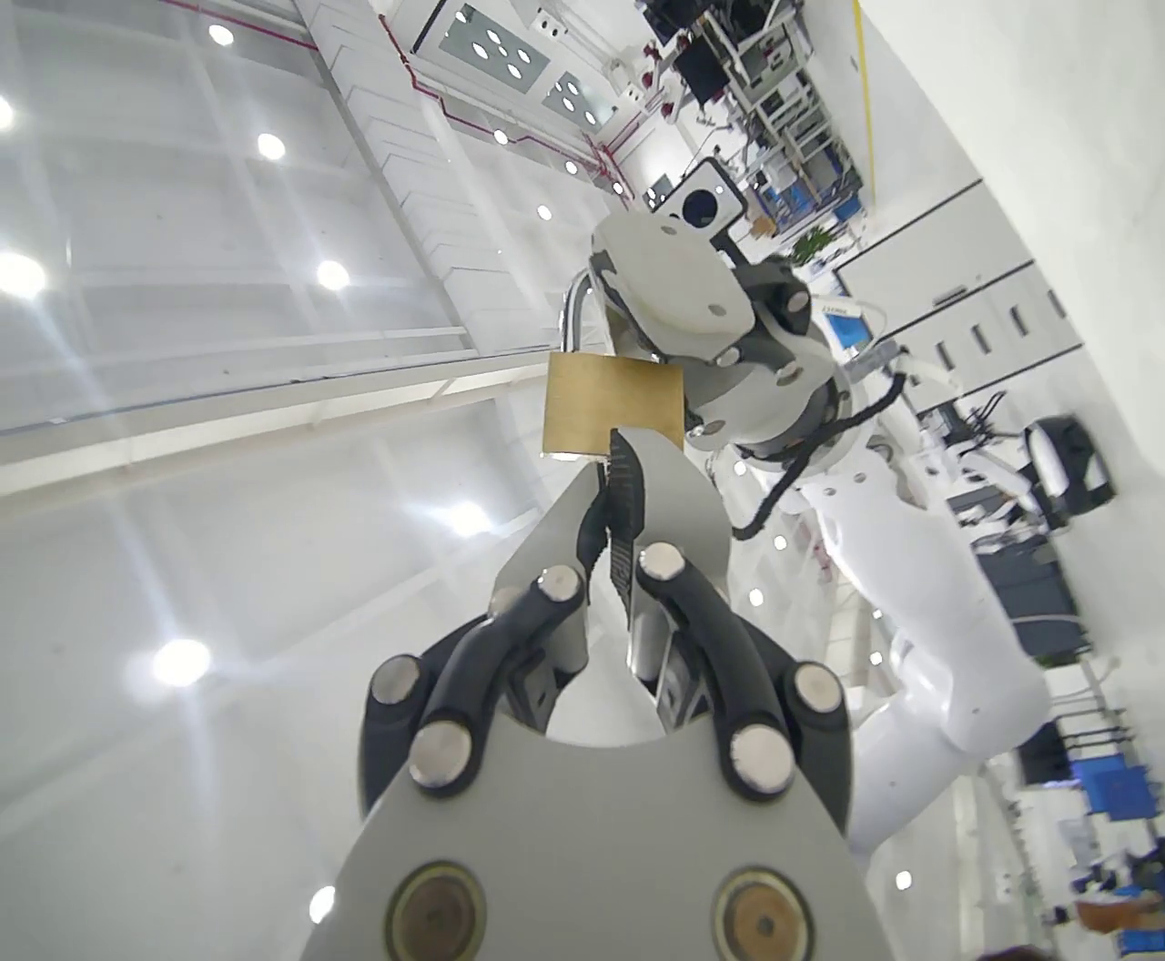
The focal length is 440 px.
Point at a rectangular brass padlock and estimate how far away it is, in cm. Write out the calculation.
Position in the image: (613, 400)
Edges: (545, 402), (684, 410)
Span in pixels = sqrt((684 - 545)^2 + (410 - 402)^2) = 139 px
Actual span: about 4.6 cm
Depth = focal length * actual span / span in pixels = 440 * 4.6 / 139 = 14.6 cm
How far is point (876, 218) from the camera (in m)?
4.92
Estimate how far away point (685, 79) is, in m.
3.81
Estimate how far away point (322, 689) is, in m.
2.34
